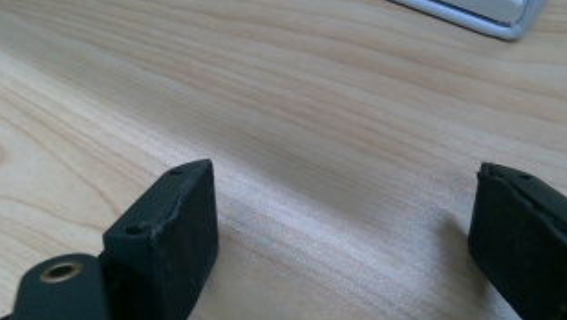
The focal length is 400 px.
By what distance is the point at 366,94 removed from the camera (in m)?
0.129

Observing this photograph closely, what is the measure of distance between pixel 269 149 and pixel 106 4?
3.56 inches

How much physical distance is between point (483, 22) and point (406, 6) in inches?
1.12

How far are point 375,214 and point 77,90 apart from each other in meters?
0.104

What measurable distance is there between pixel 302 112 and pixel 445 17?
0.215 ft

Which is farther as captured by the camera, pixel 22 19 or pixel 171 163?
pixel 22 19

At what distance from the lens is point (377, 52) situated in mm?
138

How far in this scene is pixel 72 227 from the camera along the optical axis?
11.1cm

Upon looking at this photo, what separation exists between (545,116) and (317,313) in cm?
9.5

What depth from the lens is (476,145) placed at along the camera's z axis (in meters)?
0.117

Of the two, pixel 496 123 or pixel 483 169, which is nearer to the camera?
pixel 483 169

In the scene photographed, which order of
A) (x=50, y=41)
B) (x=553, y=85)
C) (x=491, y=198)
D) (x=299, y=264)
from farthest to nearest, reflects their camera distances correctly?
1. (x=50, y=41)
2. (x=553, y=85)
3. (x=299, y=264)
4. (x=491, y=198)

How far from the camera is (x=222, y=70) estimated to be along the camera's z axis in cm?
13.7

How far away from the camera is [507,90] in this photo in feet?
0.416

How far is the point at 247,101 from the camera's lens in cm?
13.0

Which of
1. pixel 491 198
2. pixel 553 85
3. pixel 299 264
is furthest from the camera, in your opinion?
pixel 553 85

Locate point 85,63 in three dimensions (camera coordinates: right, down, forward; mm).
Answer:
(-67, -33, 142)

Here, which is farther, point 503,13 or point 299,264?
point 503,13

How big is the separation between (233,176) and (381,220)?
0.044 metres

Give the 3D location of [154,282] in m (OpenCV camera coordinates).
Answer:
(-0.021, 0.020, 0.065)

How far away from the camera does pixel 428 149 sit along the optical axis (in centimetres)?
11.7

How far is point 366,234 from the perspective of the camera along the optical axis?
4.15 inches

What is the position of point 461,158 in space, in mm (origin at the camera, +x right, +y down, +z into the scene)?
(53, -1, 115)
